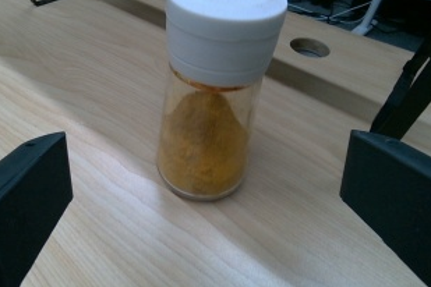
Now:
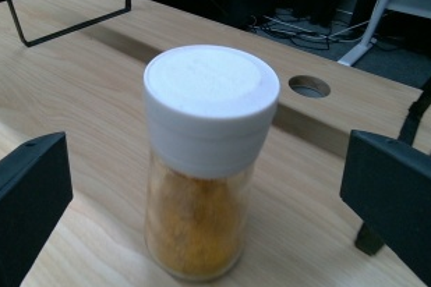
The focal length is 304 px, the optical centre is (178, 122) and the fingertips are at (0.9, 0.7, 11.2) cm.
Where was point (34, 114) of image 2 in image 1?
[47, 65]
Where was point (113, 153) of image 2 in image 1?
[124, 99]
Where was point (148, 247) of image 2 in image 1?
[160, 172]
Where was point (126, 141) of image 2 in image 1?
[136, 89]
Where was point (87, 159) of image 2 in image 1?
[99, 103]
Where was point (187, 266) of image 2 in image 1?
[197, 183]
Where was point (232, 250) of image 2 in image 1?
[237, 169]
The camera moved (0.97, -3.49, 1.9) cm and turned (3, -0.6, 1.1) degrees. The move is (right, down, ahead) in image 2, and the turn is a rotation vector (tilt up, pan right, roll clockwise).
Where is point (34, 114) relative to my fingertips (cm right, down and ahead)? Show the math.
Match in image 1: (47, 65)
Lens distortion: small
Corrected for the turn = (47, 65) rotated by (-3, 0.6, -1.1) degrees = (51, 84)
Parallax in y = 84 - 114 = -30 px
Pixels from centre = 84 - 122 = -38 px
Depth = (focal length * move down - pixels from centre * move ahead) / parallax = (304 * (-3.49) - (-38) * 1.9) / (-30) = (-1060.96 - (-72.2)) / (-30) = -988.76 / (-30) = 33.0 cm
Right of the camera = (x - centre x) * depth / focal length = (34 - 178) * 33.0 / 304 = -15.6 cm
Down from the camera = (y - centre y) * depth / focal length = (114 - 122) * 33.0 / 304 = -0.9 cm
Offset = (right, down, depth) - fingertips = (-15.6, -0.9, 33.0) - (0.9, 0.7, 11.2) = (-16.5, -1.6, 21.8) cm
Would the fingertips close on that exact spot? no
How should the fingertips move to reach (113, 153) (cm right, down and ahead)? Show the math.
Match in image 1: (124, 99)
Lens distortion: small
Corrected for the turn = (124, 99) rotated by (-3, 0.6, -1.1) degrees = (127, 116)
Parallax in y = 116 - 153 = -37 px
Pixels from centre = 116 - 122 = -6 px
Depth = (focal length * move down - pixels from centre * move ahead) / parallax = (304 * (-3.49) - (-6) * 1.9) / (-37) = (-1060.96 - (-11.4)) / (-37) = -1049.56 / (-37) = 28.4 cm
Right of the camera = (x - centre x) * depth / focal length = (113 - 178) * 28.4 / 304 = -6.1 cm
Down from the camera = (y - centre y) * depth / focal length = (153 - 122) * 28.4 / 304 = 2.9 cm
Offset = (right, down, depth) - fingertips = (-6.1, 2.9, 28.4) - (0.9, 0.7, 11.2) = (-7.0, 2.2, 17.2) cm
Would the fingertips close on that exact spot? no
